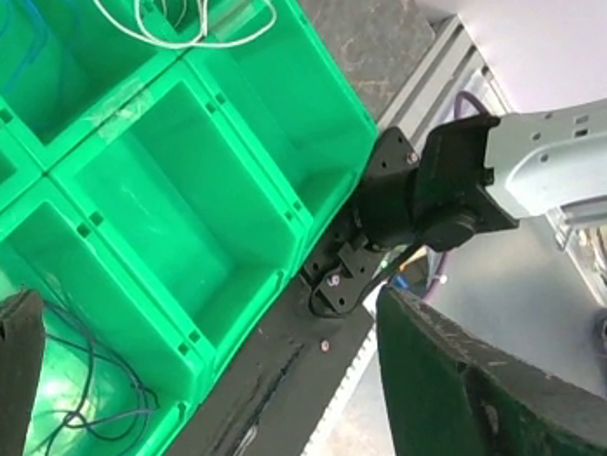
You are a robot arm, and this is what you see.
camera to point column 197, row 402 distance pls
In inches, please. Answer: Close to 16.7 in.
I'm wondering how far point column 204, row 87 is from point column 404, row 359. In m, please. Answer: roughly 0.321 m
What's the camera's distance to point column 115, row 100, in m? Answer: 0.375 m or so.
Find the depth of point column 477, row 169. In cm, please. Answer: Around 50.6 cm.
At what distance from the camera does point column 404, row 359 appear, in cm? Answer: Roughly 13.1 cm.
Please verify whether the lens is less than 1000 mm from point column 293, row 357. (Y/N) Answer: Y
